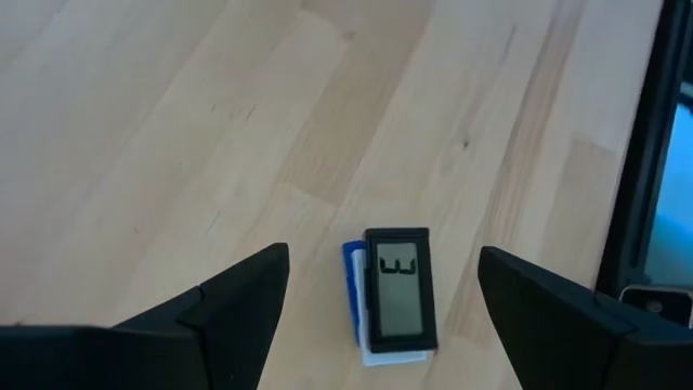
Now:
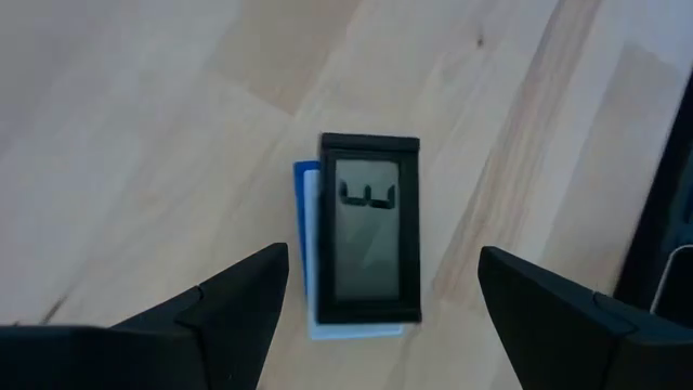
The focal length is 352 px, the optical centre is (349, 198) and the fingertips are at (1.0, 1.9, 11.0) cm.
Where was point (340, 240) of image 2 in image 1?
[382, 297]
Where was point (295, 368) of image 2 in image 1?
out of view
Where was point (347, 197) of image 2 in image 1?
[384, 268]
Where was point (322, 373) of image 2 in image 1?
out of view
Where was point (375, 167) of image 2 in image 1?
[401, 247]
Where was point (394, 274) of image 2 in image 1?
[418, 318]
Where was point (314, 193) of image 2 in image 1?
[362, 266]
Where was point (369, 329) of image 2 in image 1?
[403, 356]
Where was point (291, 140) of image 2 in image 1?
[339, 225]
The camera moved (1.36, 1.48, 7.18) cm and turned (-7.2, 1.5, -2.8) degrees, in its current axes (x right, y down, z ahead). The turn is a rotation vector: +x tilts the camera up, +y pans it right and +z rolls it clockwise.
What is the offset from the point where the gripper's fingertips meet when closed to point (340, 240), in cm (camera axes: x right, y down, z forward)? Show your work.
Match in image 1: (382, 297)
Lens distortion: small
With the camera's turn undone = (382, 297) rotated by (7.2, -1.5, 2.8) degrees = (368, 252)
Shift in x = 368 - 340 = 28 px
Pixels from centre = 368 - 349 = 19 px
Depth = (focal length * move right - pixels from centre * move ahead) / shift = (352 * 1.36 - 19 * 7.18) / 28 = (478.72 - 136.42) / 28 = 342.3 / 28 = 12.2 cm
Right of the camera = (x - centre x) * depth / focal length = (340 - 349) * 12.2 / 352 = -0.3 cm
Down from the camera = (y - centre y) * depth / focal length = (240 - 198) * 12.2 / 352 = 1.5 cm
Offset = (right, down, depth) - fingertips = (-0.3, 1.5, 12.2) - (1.0, 1.9, 11.0) = (-1.3, -0.4, 1.2) cm
Between the fingers? maybe
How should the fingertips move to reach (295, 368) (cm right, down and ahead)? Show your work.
Match in image 1: out of view, so can't triangulate
Estimated depth: about 15.3 cm
Right of the camera = (x - centre x) * depth / focal length = (295 - 349) * 15.3 / 352 = -2.3 cm
Down from the camera = (y - centre y) * depth / focal length = (368 - 198) * 15.3 / 352 = 7.4 cm
Offset = (right, down, depth) - fingertips = (-2.3, 7.4, 15.3) - (1.0, 1.9, 11.0) = (-3.3, 5.5, 4.3) cm
Between the fingers? no
